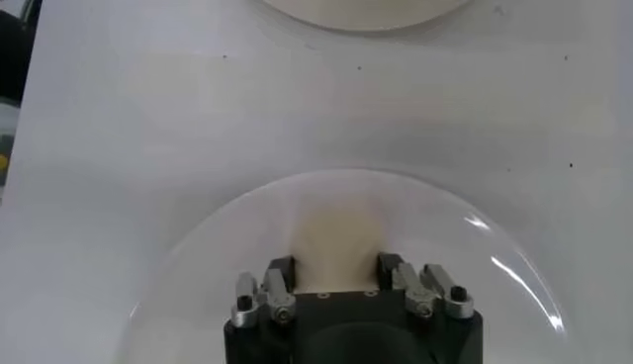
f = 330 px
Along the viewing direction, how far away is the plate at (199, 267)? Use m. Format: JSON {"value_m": 0.226}
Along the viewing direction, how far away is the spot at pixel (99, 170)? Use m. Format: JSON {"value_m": 0.246}
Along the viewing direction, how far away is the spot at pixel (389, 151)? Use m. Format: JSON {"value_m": 0.261}
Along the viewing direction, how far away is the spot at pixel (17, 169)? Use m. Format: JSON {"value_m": 0.243}
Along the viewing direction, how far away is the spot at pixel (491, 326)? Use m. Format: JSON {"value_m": 0.239}
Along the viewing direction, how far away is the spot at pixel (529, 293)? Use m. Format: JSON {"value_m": 0.240}
